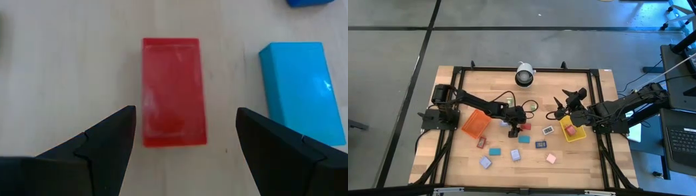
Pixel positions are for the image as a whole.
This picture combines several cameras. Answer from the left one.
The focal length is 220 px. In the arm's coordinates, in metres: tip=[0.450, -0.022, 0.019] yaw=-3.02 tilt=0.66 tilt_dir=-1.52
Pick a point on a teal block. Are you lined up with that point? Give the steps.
Teal block: pixel (300, 91)
Spot straight below the gripper: (183, 117)
Error right in the image ≈ 0.067 m
Error up in the image ≈ 0.014 m
Image right, in the arm's axes = (cos(yaw), sin(yaw)) = (cos(-3.02), sin(-3.02)) = (-0.993, -0.121)
Image up, in the arm's axes = (-sin(yaw), cos(yaw)) = (0.121, -0.993)
Move = error right · image right + error up · image up = 0.067 · (-0.993, -0.121) + 0.014 · (0.121, -0.993) = (-0.065, -0.022) m
Goal = tip + move = (0.450, -0.022) + (-0.065, -0.022) = (0.385, -0.044) m
Distance to move = √((-0.065)² + (-0.022)²) = 0.069 m
Lined up (within 0.02 m)? 0.069 ≥ 0.02, so no
